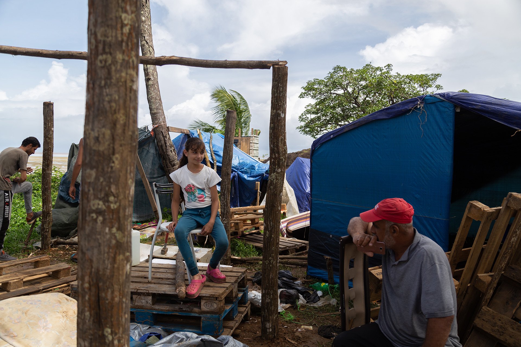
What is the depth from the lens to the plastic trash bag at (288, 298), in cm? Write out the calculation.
Opposite edges: (278, 296), (299, 296)
Physical span parallel to the image plane ≈ 29.0 cm
Span in pixels = 299 − 278 = 21 px
Focal length ≈ 360 px
Distance = focal length × physical span / span in pixels = 360 × 29.0 / 21 = 497.1 cm
